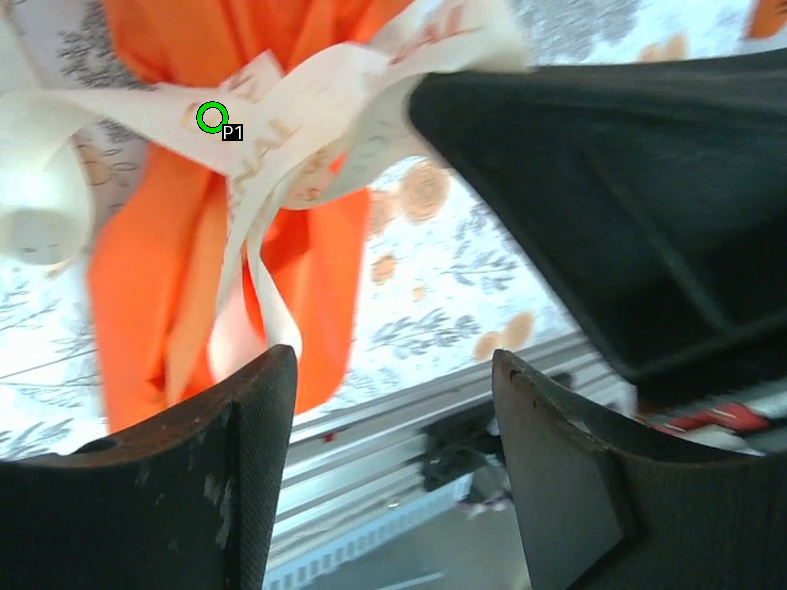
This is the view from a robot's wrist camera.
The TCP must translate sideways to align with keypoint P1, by 6.0 cm to the left.
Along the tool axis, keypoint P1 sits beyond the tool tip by 6.3 cm.
